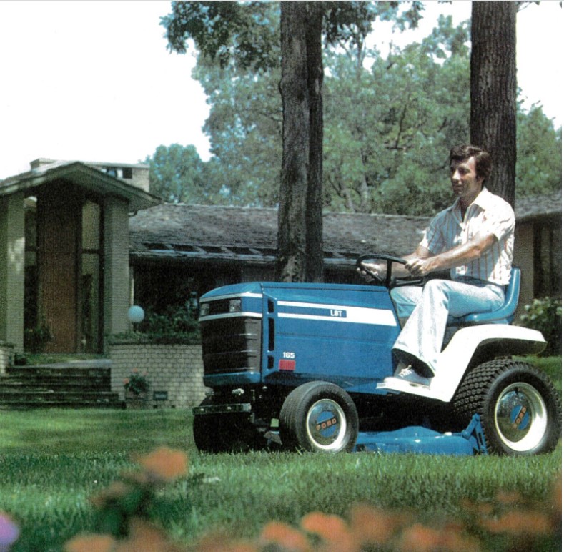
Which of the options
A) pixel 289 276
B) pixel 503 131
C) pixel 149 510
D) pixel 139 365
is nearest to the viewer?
pixel 149 510

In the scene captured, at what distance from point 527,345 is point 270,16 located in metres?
13.7

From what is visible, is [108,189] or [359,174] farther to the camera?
[359,174]

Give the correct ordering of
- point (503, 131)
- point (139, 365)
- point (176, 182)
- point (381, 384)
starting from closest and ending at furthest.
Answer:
point (381, 384) < point (503, 131) < point (139, 365) < point (176, 182)

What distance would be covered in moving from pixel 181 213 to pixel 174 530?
22.6 m

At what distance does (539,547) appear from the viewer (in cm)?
278

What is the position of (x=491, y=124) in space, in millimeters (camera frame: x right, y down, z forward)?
(1886, -1361, 9742)

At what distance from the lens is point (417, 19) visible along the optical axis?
1719 cm

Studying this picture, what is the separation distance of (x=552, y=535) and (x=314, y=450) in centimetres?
288

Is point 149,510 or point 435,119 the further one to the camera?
point 435,119

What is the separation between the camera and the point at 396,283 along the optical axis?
6320 mm

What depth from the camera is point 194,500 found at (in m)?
3.78

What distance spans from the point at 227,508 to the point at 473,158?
10.1 ft

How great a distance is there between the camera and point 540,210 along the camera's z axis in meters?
23.4

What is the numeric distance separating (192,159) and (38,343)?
18000 millimetres

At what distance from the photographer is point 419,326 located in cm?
592

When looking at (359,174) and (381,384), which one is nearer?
(381,384)

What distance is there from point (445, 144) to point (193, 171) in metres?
8.98

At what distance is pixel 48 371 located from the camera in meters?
18.3

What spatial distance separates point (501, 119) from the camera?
970 cm

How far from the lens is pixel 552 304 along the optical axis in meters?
19.1

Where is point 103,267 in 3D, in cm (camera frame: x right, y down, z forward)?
(-355, -16, 2152)

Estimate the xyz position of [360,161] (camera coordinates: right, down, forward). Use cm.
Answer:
(254, -369, 3500)
